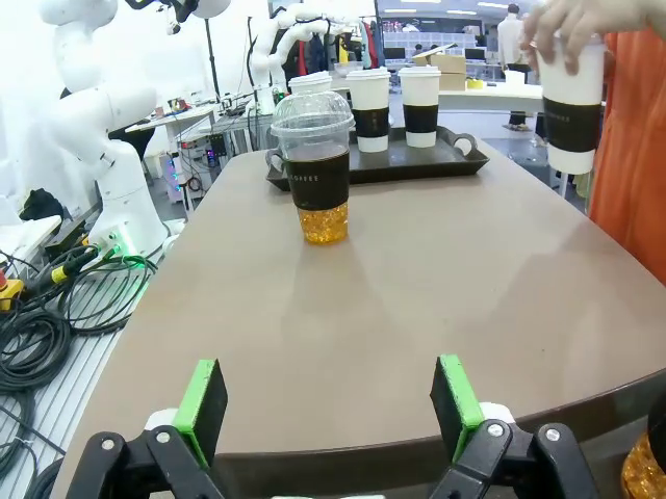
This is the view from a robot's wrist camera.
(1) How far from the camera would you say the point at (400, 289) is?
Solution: ~14.4 inches.
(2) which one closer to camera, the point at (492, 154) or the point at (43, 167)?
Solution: The point at (492, 154).
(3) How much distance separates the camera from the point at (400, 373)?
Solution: ~10.9 inches.
